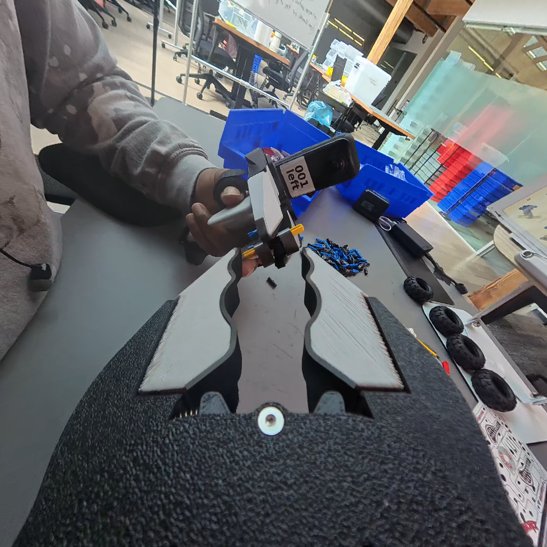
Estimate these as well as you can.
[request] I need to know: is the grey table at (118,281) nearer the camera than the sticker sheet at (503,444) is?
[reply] yes
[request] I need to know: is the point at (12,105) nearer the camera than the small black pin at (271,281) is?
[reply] yes
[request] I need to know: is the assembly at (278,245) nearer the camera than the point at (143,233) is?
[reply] yes
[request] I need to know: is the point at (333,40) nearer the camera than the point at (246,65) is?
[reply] no
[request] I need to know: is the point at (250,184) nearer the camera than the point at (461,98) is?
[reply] yes
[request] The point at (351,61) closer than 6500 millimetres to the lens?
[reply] yes
